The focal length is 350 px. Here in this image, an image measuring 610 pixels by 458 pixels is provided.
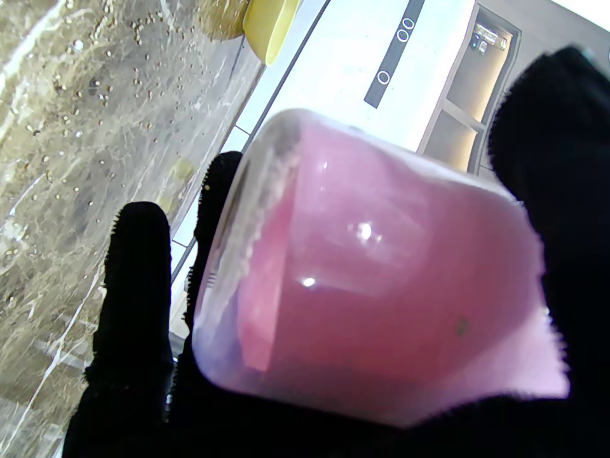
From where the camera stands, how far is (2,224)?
157 millimetres

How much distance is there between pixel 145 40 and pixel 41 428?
37.4 centimetres

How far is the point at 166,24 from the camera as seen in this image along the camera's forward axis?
0.217 meters

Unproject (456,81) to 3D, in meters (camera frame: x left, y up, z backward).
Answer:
(-0.351, 0.342, -0.804)

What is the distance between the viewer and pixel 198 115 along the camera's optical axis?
1.190 ft

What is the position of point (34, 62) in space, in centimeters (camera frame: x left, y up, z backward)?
(10.7, 6.6, -13.4)

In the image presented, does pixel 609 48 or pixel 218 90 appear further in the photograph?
pixel 609 48

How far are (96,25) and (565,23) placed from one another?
119.2cm

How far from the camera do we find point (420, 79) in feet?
2.506

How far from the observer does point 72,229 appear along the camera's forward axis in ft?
0.722

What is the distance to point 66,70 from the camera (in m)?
0.152

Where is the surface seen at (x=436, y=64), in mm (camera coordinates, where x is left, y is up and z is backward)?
(-297, 370, -782)

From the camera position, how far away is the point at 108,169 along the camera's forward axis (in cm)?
23.0

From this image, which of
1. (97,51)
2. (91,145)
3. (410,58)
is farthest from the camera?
(410,58)

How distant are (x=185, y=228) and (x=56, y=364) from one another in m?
0.290

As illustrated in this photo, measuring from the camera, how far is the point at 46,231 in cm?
19.3

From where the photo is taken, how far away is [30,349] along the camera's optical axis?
0.240 meters

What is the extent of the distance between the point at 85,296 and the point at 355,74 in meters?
0.642

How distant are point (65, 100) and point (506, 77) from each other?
96.3 centimetres

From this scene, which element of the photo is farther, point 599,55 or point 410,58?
point 599,55

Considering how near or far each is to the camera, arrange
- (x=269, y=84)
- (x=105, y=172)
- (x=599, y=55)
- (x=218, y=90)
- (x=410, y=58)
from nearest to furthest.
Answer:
(x=105, y=172) < (x=218, y=90) < (x=269, y=84) < (x=410, y=58) < (x=599, y=55)

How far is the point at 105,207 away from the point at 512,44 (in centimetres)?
101.2

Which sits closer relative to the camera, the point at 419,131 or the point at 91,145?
the point at 91,145
